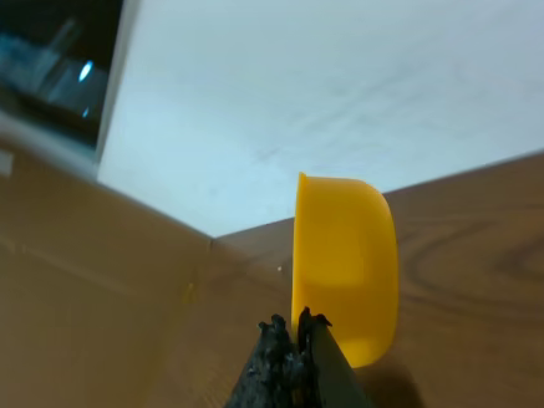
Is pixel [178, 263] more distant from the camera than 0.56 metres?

yes

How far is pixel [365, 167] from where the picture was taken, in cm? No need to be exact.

Looks like 49 centimetres.

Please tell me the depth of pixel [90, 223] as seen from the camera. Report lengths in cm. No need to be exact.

104 centimetres.

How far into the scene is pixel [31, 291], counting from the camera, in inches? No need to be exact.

It's about 38 inches away.

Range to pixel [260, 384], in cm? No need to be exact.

It's roughly 7 centimetres from the lens.

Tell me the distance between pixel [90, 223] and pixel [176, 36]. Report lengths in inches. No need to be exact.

Approximately 30 inches.

